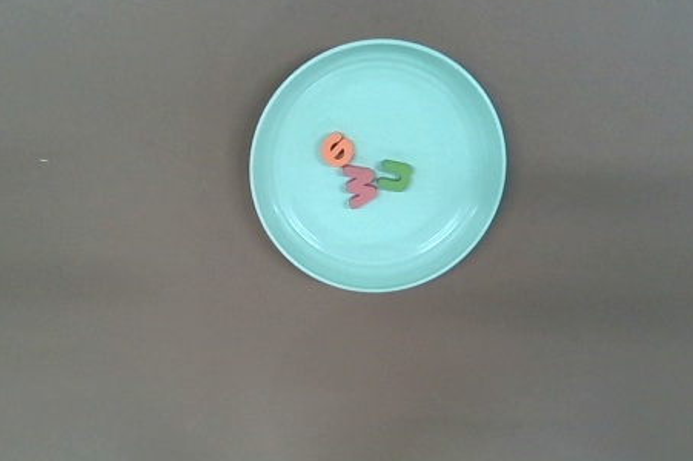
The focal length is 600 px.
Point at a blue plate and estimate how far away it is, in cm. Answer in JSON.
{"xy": [401, 99], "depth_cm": 45.4}
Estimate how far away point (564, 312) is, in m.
0.53
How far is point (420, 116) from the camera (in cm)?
45.9
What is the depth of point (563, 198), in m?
0.49
